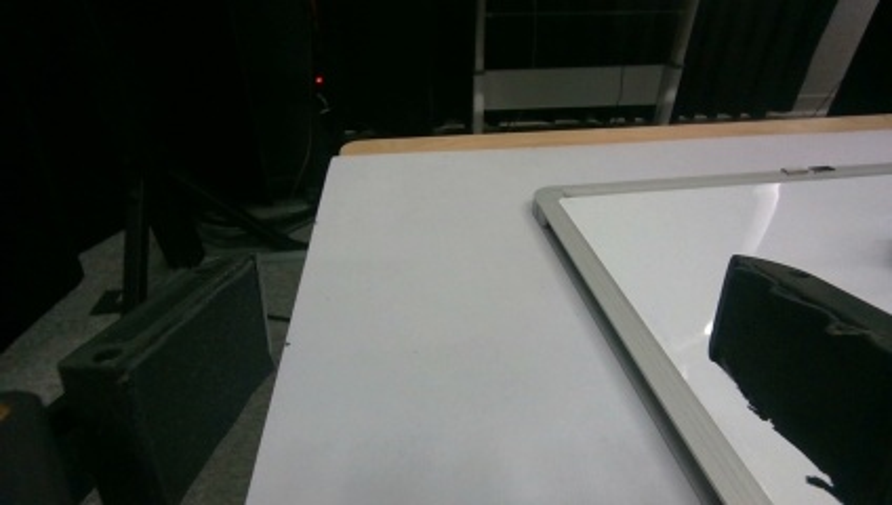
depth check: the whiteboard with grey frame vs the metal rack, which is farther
The metal rack

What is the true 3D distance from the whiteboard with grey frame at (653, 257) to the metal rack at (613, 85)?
167.2 centimetres

